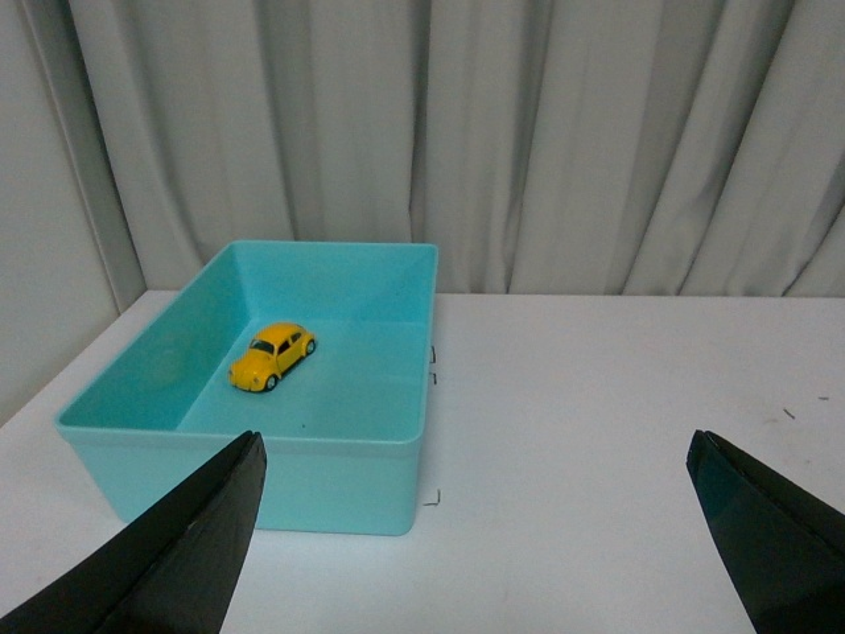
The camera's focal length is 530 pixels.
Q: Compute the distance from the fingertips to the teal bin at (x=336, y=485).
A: ~25.5 cm
